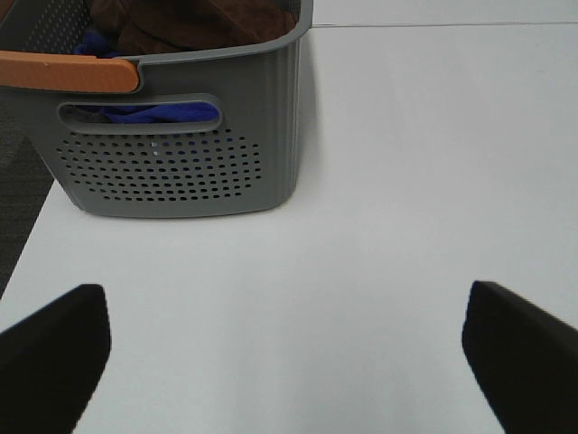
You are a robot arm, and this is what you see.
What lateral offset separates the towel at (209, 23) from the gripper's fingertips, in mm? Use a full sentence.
Measured left/right from the fingertips, the towel at (209, 23) sits 76 mm left.
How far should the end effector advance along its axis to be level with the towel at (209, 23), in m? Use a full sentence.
To be level with the towel at (209, 23), the gripper must still advance 0.406 m.
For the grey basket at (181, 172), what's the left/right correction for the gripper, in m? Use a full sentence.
Relative to the jaws, the side-to-side position of the grey basket at (181, 172) is 0.089 m left.
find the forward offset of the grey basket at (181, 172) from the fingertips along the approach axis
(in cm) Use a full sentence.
Looking down the gripper's axis, the fingertips are behind the grey basket at (181, 172) by 27.1 cm.
